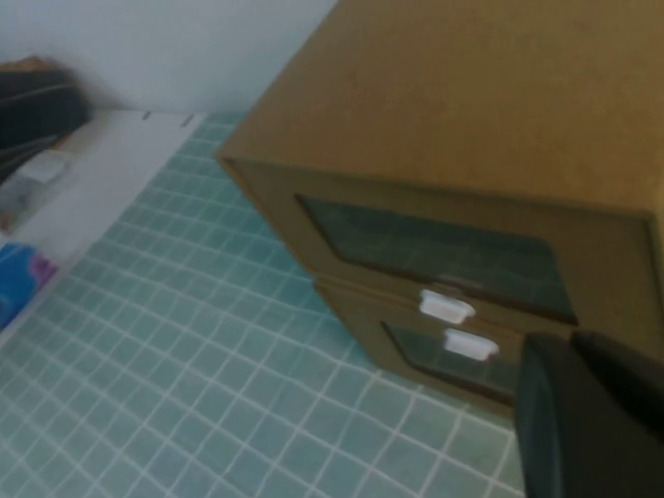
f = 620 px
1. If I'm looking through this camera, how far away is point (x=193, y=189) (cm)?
104.7 centimetres
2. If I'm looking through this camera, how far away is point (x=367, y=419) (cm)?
59.2 centimetres
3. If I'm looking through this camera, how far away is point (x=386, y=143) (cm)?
35.7 centimetres
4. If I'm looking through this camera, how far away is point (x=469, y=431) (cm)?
53.8 centimetres
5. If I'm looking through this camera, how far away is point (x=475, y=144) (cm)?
32.2 centimetres
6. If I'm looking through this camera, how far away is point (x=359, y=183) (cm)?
35.6 centimetres
